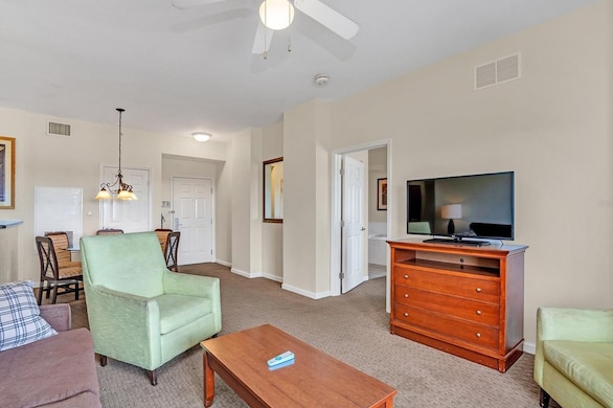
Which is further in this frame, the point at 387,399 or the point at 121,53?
the point at 121,53

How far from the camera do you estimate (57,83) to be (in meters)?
3.62

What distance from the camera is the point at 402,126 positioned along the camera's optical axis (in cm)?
355

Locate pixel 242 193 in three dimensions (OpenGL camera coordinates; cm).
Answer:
(-124, 21, -593)

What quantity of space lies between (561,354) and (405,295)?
1.29 meters

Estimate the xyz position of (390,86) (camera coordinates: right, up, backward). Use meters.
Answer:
(0.98, 1.38, -3.65)

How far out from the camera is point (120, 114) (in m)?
4.81

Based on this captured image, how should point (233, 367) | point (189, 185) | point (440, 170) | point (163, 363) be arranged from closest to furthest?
point (233, 367) → point (163, 363) → point (440, 170) → point (189, 185)

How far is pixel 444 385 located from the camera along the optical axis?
2.16 meters

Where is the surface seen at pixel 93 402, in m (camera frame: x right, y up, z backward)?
(-0.87, -0.81, -1.26)

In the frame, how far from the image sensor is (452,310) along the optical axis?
8.53 ft

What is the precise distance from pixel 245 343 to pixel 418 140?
2671mm

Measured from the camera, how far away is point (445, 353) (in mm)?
2639

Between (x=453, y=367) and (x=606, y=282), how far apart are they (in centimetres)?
126

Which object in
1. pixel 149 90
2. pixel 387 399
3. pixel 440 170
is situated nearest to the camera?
pixel 387 399

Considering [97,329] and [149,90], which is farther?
[149,90]

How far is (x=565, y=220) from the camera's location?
8.10 feet

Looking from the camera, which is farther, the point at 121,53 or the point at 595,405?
the point at 121,53

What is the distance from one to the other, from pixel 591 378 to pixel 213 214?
6.79 meters

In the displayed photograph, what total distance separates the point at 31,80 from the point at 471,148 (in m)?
4.85

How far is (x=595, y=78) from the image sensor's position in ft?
7.69

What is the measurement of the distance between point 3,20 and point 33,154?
305 centimetres

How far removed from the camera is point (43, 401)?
1236 mm
